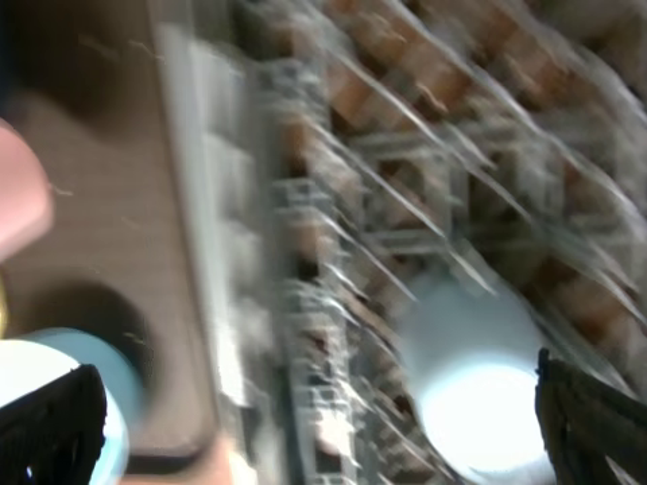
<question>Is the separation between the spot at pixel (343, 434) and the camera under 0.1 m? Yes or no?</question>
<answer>No.</answer>
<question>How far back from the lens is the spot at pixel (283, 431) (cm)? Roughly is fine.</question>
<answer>Approximately 27 cm.</answer>
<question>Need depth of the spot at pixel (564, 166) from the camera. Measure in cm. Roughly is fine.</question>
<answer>Approximately 23 cm.</answer>
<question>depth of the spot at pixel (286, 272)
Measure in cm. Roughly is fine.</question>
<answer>Approximately 27 cm.</answer>
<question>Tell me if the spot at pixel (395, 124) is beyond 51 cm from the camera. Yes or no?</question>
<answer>No.</answer>
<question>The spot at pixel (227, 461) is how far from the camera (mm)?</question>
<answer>Approximately 319 mm.</answer>
